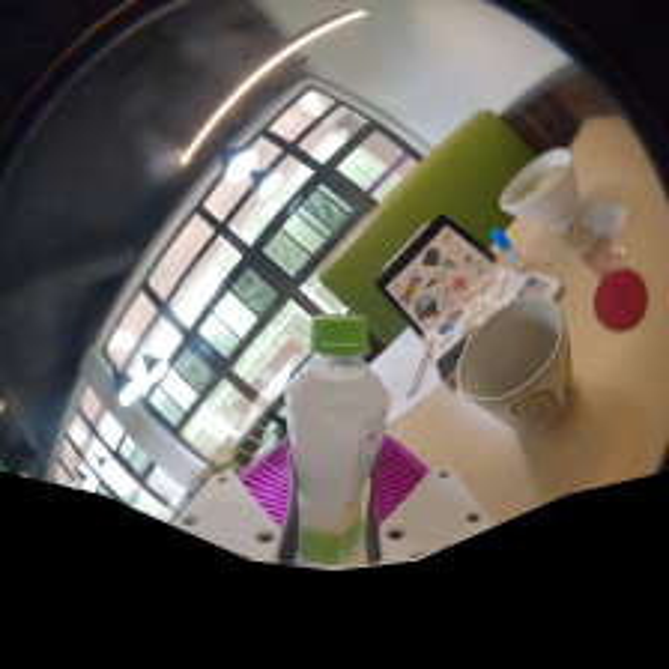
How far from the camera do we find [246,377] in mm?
3290

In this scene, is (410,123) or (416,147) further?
(416,147)

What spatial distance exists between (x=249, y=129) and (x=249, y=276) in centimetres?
195.5

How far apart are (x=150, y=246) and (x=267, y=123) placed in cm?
221.4

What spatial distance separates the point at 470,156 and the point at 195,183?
3.033 m

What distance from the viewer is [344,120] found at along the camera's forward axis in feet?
8.139

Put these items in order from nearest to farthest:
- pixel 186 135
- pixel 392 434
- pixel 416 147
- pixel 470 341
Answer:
pixel 470 341 < pixel 392 434 < pixel 186 135 < pixel 416 147

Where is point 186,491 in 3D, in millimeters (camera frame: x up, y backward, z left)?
(-2425, -2948, 2274)

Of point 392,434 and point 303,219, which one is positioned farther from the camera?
point 303,219

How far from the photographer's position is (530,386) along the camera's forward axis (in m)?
0.130

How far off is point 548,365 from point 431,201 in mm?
1059

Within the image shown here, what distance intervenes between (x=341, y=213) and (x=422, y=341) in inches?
106.19

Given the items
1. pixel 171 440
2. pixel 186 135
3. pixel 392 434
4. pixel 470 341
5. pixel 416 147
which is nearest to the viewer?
pixel 470 341

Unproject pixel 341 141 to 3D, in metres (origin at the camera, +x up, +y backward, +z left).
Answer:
(2.355, -2.578, -0.087)

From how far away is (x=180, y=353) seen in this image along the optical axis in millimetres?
3114

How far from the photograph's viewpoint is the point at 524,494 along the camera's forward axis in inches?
5.17

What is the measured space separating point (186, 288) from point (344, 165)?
8.318 feet

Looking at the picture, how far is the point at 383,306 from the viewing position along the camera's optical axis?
1.139 m

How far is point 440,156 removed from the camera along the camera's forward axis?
88.3 cm

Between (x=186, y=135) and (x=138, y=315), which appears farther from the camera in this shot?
(x=138, y=315)

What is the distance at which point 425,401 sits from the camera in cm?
36.4

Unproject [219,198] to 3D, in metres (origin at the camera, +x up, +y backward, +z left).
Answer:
(1.739, -2.811, 1.489)

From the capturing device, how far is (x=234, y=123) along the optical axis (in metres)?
2.266
